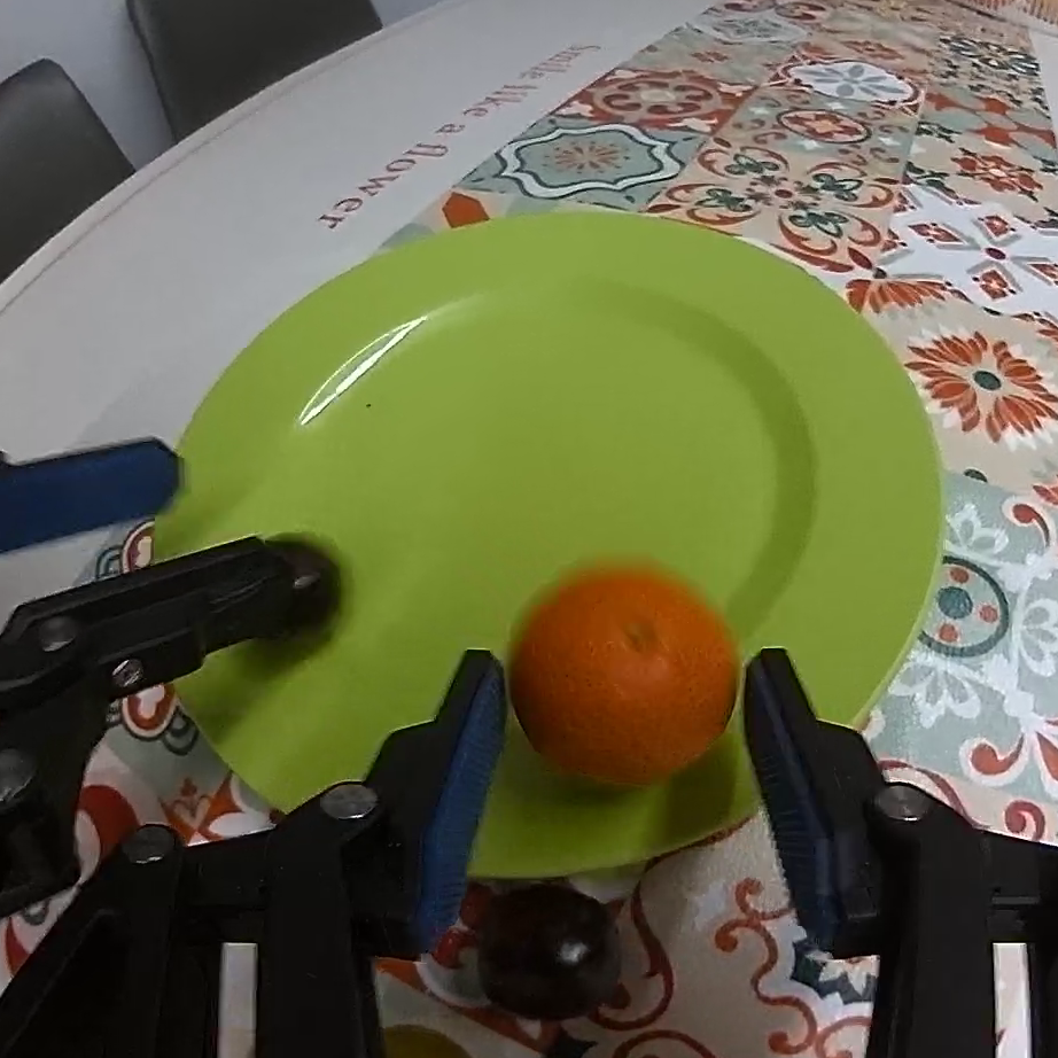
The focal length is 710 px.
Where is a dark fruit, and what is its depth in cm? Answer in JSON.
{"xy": [546, 944], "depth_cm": 10.8}
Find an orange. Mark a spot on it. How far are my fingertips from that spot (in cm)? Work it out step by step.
Where the fingertips would meet: pixel (631, 671), depth ≈ 12.9 cm
Orange: pixel (627, 681), depth ≈ 10.3 cm
Forward = object depth - fingertip depth = 10.3 - 12.9 = -2.6 cm
Right of the fingertips ≈ -0.1 cm
Down from the fingertips ≈ -0.6 cm
Straight-line distance = √(forward² + right² + down²) = √((-2.6)² + (-0.1)² + (-0.6)²) = 2.7 cm
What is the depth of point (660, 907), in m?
0.131
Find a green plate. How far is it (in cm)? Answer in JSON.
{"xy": [523, 422], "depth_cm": 21.2}
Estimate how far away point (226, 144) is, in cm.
40.9
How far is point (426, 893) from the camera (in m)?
0.068
